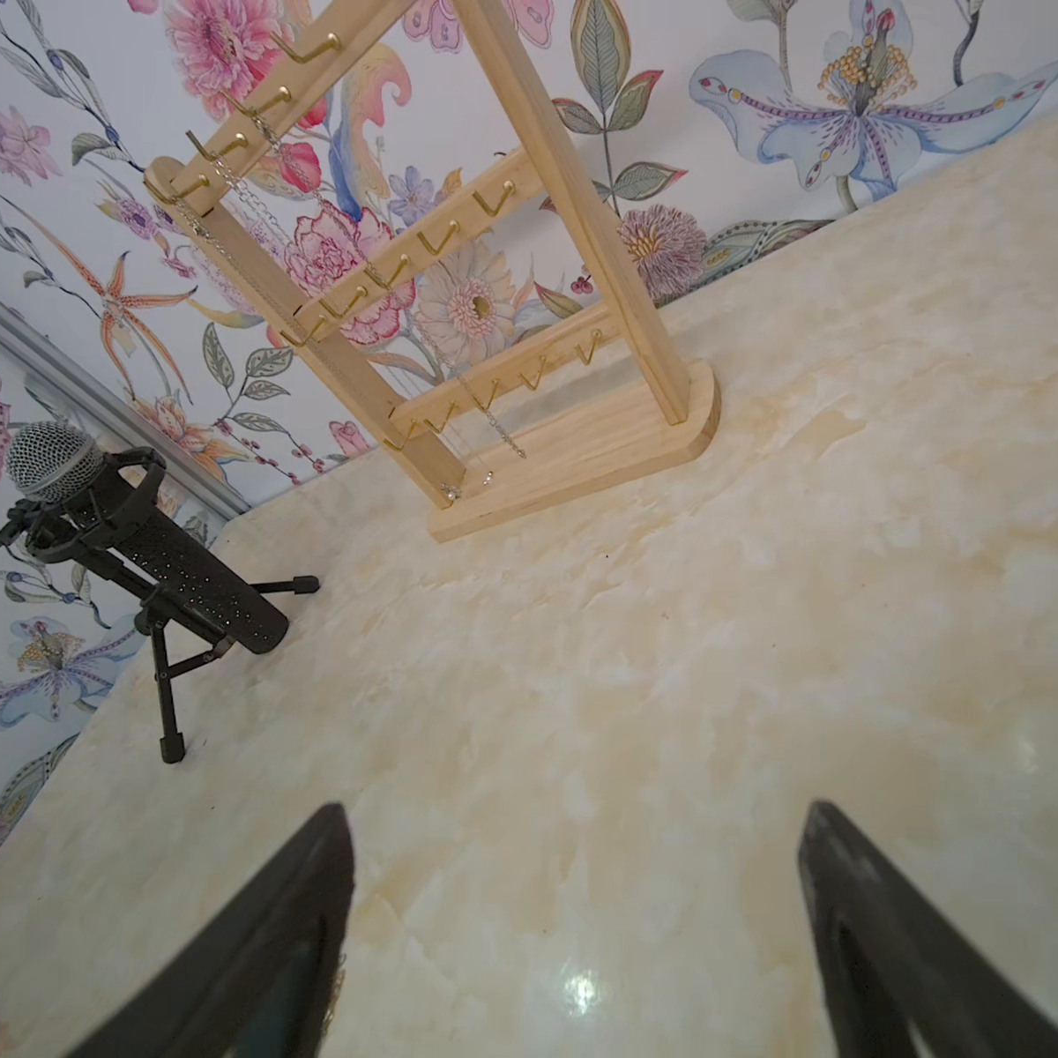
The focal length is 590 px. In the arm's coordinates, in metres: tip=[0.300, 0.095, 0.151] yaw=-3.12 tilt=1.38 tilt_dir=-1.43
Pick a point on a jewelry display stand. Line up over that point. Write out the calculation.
Jewelry display stand: pixel (632, 431)
Where the gripper would land: (840, 1044)
Offset right in the image ≈ -0.031 m
Offset up in the image ≈ 0.302 m
Image right, in the arm's axes = (cos(yaw), sin(yaw)) = (cos(-3.12), sin(-3.12)) = (-1.000, -0.022)
Image up, in the arm's axes = (-sin(yaw), cos(yaw)) = (0.022, -1.000)
Move = offset right × image right + offset up × image up = -0.031 × (-1.000, -0.022) + 0.302 × (0.022, -1.000) = (0.038, -0.301) m
Target = tip + move = (0.300, 0.095) + (0.038, -0.301) = (0.338, -0.206) m
Length of the move = √(0.038² + (-0.301)²) = 0.303 m
Already lined up (within 0.02 m)? 0.303 ≥ 0.02, so no
